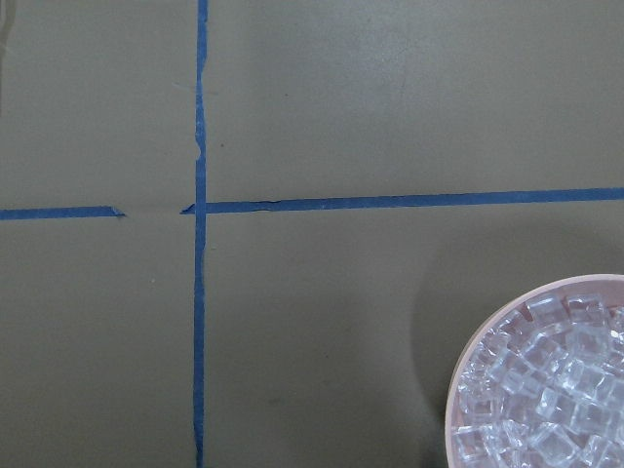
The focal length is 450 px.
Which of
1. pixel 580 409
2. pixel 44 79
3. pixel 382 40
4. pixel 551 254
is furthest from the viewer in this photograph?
pixel 44 79

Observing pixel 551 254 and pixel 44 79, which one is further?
pixel 44 79

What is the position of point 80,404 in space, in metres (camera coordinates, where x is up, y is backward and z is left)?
(-0.158, -0.415, 0.215)

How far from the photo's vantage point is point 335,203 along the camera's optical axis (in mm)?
402

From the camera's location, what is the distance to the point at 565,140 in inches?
15.06

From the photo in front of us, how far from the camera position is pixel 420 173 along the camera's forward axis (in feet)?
1.296

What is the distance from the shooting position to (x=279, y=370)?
1.301ft

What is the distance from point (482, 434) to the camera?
0.320 meters

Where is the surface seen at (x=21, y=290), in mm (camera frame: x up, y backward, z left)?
(-55, -430, 278)

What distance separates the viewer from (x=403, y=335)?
38.6 centimetres

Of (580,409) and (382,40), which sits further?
(382,40)

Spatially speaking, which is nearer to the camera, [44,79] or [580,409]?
[580,409]

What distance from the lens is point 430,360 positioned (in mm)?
382

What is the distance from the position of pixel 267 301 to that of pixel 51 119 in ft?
0.912

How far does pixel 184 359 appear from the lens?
0.407 m

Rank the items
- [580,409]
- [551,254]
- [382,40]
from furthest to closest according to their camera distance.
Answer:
[382,40] > [551,254] > [580,409]

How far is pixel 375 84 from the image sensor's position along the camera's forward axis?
405 mm

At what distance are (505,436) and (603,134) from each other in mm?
259

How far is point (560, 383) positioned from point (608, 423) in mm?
40

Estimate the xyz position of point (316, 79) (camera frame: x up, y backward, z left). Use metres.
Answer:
(0.140, -0.412, -0.003)

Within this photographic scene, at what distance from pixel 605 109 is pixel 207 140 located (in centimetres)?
34.9

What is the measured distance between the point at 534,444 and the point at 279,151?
1.000ft

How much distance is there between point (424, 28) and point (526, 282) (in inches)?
9.41
